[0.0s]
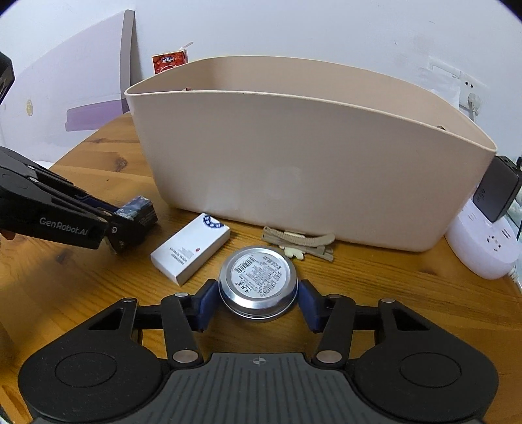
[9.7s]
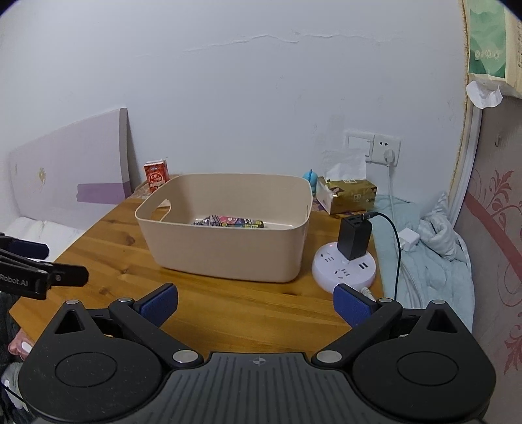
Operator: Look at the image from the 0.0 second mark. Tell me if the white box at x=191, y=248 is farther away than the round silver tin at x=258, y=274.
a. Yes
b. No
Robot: a
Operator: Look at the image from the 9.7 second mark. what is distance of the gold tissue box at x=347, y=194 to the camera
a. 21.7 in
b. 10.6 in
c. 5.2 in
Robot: a
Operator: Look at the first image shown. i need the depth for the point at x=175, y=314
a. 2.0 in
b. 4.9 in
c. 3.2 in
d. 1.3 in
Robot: c
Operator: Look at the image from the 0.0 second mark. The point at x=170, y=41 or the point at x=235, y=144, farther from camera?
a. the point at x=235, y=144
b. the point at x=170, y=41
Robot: b
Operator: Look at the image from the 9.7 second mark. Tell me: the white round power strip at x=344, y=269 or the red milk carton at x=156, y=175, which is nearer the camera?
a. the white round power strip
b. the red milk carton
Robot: a
